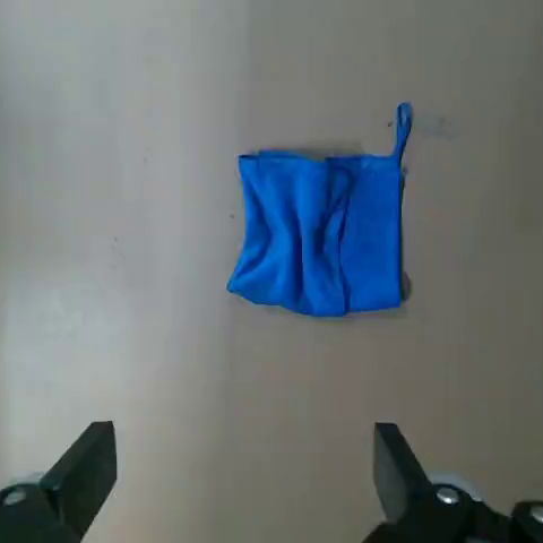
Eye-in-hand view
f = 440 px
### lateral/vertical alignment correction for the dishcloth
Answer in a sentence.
To aim the arm at the dishcloth, jog it 2.1 inches right and 2.5 inches up.

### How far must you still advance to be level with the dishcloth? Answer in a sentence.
Counting only the direction the gripper points, the dishcloth is ahead of the jaw tips by 9.9 inches.

